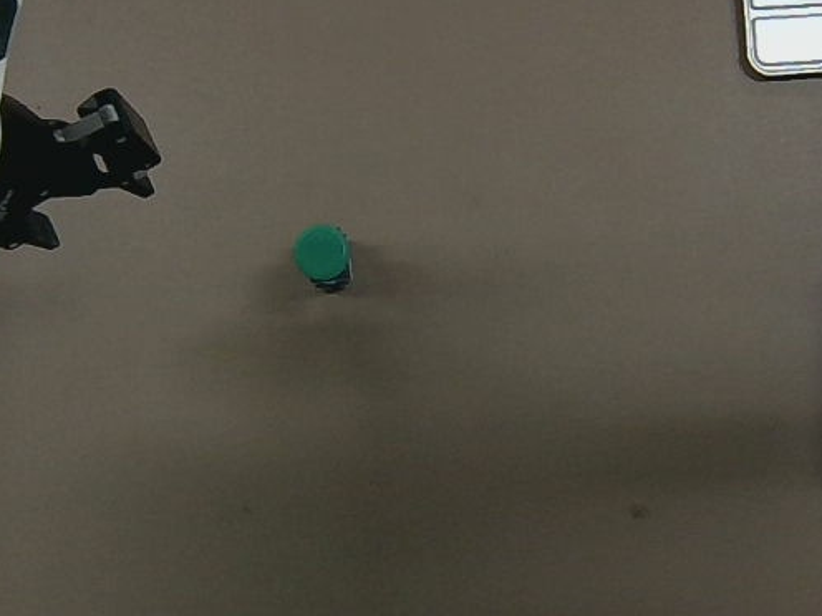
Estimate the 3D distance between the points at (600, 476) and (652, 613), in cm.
10.7
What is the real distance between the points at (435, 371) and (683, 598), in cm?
24.8
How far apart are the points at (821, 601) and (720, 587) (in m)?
0.07
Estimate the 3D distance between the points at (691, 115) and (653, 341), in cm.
17.5
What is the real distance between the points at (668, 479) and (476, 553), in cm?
15.3
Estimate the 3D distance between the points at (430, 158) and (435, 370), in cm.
15.9
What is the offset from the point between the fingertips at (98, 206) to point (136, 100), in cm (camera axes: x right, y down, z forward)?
-2.6, -8.9, 18.6
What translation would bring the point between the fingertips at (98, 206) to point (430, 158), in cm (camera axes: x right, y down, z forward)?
19.7, -4.5, 17.9
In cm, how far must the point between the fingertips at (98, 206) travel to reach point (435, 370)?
28.4
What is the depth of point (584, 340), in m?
0.85
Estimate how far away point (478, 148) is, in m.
0.86
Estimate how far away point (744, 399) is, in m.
0.84
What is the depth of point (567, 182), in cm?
85.4
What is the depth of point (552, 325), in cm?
84.8
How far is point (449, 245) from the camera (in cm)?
85.0
